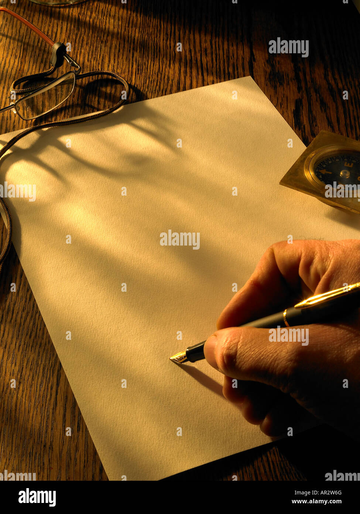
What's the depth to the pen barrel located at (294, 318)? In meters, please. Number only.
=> 0.319
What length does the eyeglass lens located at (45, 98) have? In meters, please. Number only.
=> 0.052
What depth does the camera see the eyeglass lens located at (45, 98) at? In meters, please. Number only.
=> 0.491
